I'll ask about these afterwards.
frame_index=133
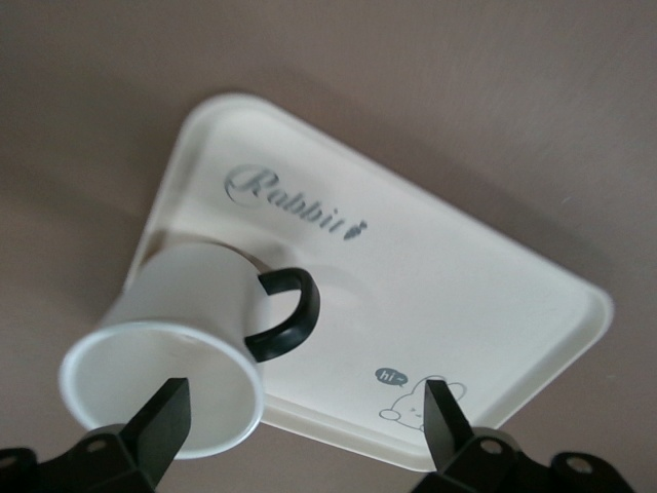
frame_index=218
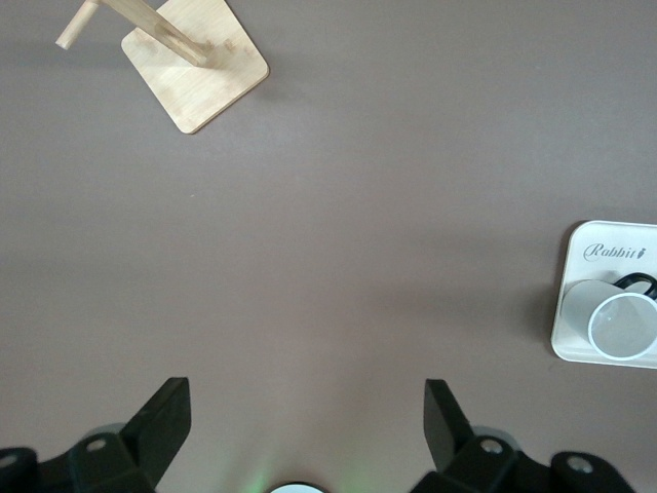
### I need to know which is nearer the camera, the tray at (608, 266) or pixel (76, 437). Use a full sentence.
Comparing the tray at (608, 266) with pixel (76, 437), the nearer to the camera is the tray at (608, 266).

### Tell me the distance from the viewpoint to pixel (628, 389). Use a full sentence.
Pixel (628, 389) sits 63.0 cm from the camera.

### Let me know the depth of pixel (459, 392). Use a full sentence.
The distance from the camera to pixel (459, 392) comes out to 64.6 cm.

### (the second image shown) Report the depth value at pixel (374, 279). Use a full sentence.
Pixel (374, 279) has a depth from the camera of 62.2 cm.

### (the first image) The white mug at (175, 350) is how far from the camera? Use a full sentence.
The estimated depth of the white mug at (175, 350) from the camera is 25.8 cm.

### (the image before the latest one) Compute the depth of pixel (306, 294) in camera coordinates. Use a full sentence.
In camera coordinates, pixel (306, 294) has a depth of 21.2 cm.

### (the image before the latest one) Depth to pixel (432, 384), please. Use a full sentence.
The camera is separated from pixel (432, 384) by 14.3 cm.

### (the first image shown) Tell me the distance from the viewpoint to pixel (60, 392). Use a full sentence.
Pixel (60, 392) is at a depth of 31.1 cm.

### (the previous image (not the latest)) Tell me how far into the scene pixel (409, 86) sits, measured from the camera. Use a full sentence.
The camera sees pixel (409, 86) at a depth of 21.1 cm.

